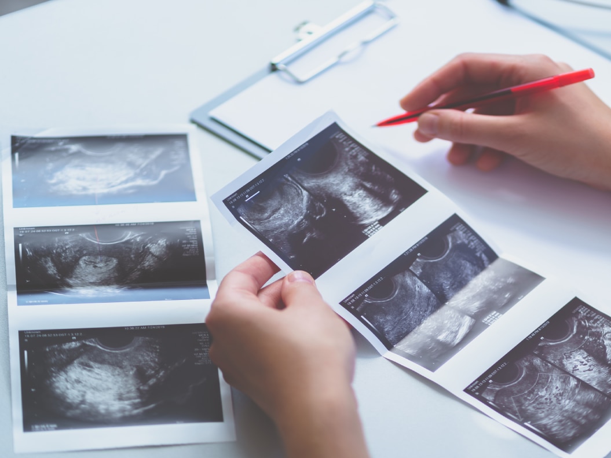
longest extent of the red pen at (498, 95)	13 centimeters
